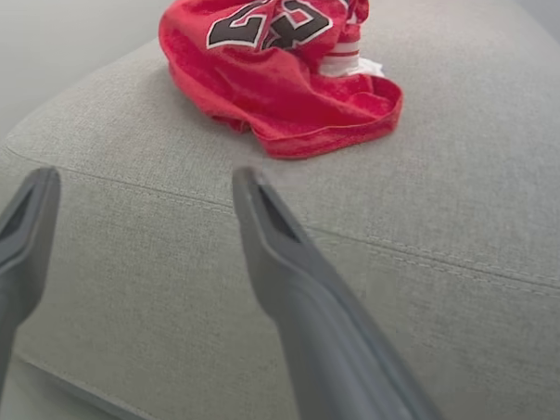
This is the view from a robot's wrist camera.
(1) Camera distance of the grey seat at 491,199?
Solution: 11.9 inches
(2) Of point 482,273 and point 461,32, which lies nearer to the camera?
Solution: point 482,273
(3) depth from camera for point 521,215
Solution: 11.6 inches
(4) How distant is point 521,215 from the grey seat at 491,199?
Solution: 0.6 inches
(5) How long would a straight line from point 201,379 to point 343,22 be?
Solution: 11.2 inches
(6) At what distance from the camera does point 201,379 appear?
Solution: 13.6 inches
